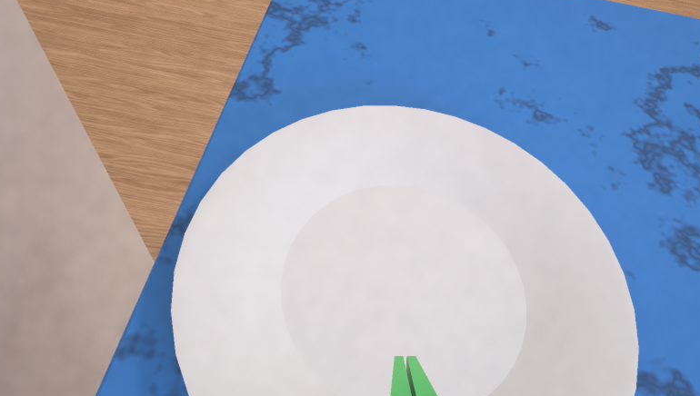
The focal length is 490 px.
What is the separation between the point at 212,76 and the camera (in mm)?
1361

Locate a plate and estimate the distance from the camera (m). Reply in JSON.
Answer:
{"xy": [399, 274], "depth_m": 0.234}

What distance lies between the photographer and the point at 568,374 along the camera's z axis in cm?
20.7

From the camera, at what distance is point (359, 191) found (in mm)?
259

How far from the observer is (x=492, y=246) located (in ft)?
0.814

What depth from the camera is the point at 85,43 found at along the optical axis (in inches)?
54.45

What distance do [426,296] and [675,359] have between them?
0.122m

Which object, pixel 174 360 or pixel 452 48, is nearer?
pixel 174 360

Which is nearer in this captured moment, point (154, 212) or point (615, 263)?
point (615, 263)

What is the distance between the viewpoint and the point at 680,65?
35.6cm

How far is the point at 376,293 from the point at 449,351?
0.041m

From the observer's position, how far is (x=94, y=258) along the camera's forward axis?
2.570 ft

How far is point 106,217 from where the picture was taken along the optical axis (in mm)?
797

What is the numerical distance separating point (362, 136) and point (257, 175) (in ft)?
0.203

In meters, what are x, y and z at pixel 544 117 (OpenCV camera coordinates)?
(0.125, -0.052, 0.310)

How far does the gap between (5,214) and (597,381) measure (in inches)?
24.38

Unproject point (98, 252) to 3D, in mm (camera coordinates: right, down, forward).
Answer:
(-404, 87, 794)

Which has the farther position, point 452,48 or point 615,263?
point 452,48
